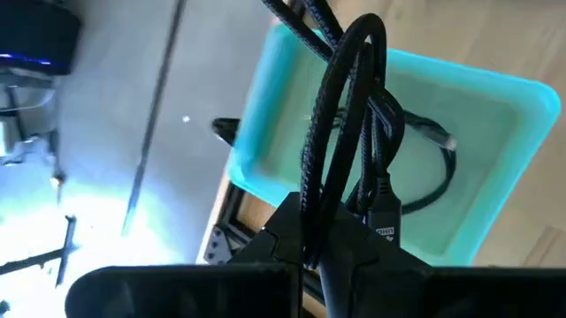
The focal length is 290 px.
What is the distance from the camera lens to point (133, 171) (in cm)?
196.7

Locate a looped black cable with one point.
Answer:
(340, 132)

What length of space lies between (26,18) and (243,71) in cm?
175.9

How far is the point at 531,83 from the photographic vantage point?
207mm

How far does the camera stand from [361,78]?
85 millimetres

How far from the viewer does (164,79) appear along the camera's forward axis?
177.0cm

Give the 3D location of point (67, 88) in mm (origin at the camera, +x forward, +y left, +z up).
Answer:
(2359, 1811, 611)

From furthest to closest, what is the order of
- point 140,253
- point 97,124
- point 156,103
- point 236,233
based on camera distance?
point 97,124
point 140,253
point 156,103
point 236,233

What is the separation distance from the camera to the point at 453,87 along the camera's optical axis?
278 millimetres

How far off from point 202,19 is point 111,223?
1598 millimetres

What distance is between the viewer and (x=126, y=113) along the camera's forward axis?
198.1cm

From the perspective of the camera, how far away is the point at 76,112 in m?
2.315

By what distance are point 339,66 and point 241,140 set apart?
27.9cm

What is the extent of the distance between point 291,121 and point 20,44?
258.3cm

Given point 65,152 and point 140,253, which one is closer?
point 140,253

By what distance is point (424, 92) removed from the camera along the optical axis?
11.47 inches

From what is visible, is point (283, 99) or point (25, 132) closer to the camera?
point (283, 99)

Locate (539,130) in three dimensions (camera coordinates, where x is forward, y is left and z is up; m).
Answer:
(0.210, -0.190, 0.024)
